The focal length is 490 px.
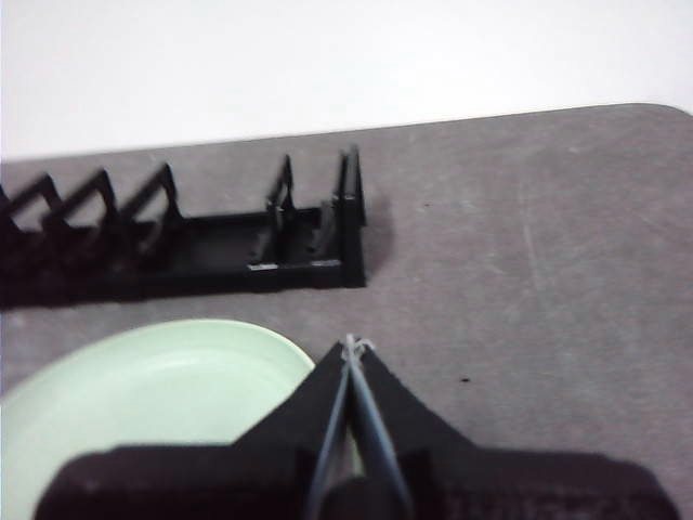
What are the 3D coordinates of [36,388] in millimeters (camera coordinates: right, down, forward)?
(-193, 79, 297)

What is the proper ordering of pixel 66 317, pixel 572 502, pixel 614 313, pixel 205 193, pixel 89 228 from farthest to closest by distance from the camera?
pixel 205 193 > pixel 89 228 > pixel 66 317 > pixel 614 313 > pixel 572 502

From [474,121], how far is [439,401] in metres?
0.540

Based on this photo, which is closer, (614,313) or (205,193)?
(614,313)

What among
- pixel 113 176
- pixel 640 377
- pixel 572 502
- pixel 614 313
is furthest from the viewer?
pixel 113 176

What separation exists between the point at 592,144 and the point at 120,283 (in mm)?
536

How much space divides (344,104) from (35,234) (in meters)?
0.433

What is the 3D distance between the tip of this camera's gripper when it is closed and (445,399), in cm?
16.4

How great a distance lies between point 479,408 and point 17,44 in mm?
780

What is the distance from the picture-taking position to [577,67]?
0.671 m

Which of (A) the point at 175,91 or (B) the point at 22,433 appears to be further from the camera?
(A) the point at 175,91

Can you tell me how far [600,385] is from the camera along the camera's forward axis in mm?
277

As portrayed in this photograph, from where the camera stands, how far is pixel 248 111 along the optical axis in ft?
2.371

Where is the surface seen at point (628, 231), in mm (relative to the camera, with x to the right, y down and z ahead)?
(229, -23, 412)

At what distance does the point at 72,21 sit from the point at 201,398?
0.618 m

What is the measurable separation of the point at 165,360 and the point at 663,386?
0.986ft

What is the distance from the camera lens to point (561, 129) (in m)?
0.649

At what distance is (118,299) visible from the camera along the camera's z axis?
15.68 inches

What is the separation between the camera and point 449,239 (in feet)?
1.417

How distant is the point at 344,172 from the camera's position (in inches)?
15.74

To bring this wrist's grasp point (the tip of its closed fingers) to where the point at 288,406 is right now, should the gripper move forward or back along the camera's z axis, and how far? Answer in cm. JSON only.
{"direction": "back", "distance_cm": 4.2}

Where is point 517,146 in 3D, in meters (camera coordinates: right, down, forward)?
(0.203, -0.140, 0.614)

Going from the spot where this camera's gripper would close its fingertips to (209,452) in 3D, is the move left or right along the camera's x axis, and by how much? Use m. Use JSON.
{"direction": "left", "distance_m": 0.017}

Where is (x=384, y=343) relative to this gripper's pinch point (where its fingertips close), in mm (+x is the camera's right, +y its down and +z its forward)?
(20, 31, 192)

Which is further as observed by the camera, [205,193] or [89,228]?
[205,193]

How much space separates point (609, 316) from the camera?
1.064ft

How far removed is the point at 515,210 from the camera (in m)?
0.465
